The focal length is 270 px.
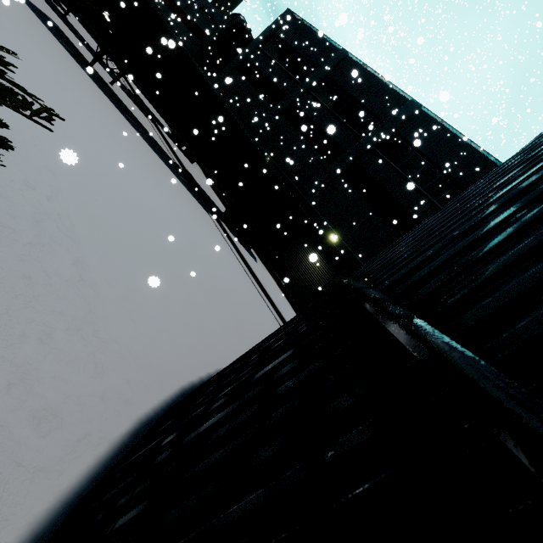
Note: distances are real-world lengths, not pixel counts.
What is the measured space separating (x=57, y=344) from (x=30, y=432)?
0.89m

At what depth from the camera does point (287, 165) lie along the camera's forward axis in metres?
21.5

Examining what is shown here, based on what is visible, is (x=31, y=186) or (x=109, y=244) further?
(x=109, y=244)

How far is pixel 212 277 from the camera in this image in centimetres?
858

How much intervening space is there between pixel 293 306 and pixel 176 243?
39.2 feet

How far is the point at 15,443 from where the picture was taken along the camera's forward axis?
2.07 m

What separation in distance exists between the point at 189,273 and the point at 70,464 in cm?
524

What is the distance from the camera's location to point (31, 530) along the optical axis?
6.06ft

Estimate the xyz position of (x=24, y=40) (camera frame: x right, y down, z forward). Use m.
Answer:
(-7.50, -7.01, 8.23)

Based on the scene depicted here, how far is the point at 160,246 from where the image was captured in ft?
22.4

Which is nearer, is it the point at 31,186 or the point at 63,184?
the point at 31,186

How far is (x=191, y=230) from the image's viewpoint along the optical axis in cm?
994

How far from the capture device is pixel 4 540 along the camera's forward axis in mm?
1725

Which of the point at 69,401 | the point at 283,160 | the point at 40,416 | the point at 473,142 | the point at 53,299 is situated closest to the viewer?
the point at 40,416

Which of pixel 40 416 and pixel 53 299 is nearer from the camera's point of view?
pixel 40 416

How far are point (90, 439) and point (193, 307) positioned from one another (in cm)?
372

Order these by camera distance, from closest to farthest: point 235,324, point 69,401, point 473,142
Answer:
point 69,401 → point 235,324 → point 473,142

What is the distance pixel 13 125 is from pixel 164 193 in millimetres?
5370

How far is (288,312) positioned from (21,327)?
1159 cm

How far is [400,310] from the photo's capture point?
128 centimetres

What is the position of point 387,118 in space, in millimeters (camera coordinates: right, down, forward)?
(8358, -11052, 19594)

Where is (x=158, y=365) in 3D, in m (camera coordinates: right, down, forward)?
(-1.68, 1.39, 4.04)

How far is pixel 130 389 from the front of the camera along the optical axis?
323 cm
